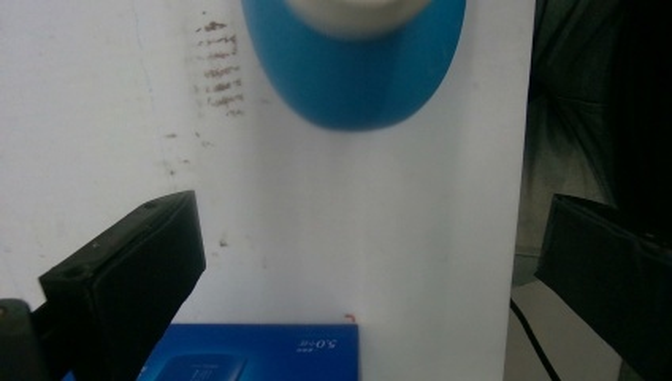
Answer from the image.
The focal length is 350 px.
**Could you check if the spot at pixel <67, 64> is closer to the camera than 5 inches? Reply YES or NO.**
NO

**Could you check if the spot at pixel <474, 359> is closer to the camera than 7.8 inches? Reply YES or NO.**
NO

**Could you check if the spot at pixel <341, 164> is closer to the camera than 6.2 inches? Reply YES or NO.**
NO

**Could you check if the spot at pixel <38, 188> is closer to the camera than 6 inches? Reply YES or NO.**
NO

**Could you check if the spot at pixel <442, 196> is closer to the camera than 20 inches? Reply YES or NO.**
YES

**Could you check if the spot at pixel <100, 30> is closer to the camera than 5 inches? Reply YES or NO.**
NO

